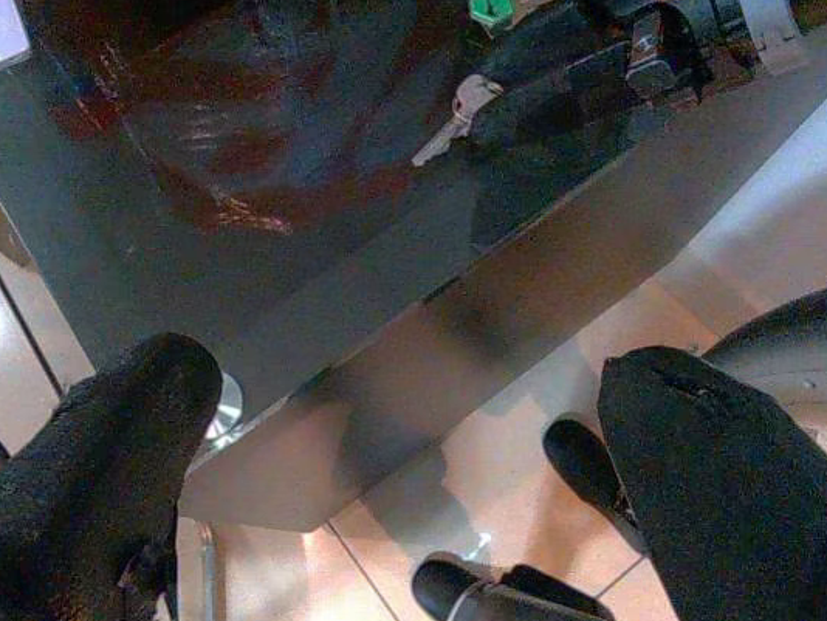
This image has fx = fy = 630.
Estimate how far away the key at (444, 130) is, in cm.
27.1
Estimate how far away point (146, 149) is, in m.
0.32
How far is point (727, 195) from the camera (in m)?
0.61
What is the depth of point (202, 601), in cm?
73.1
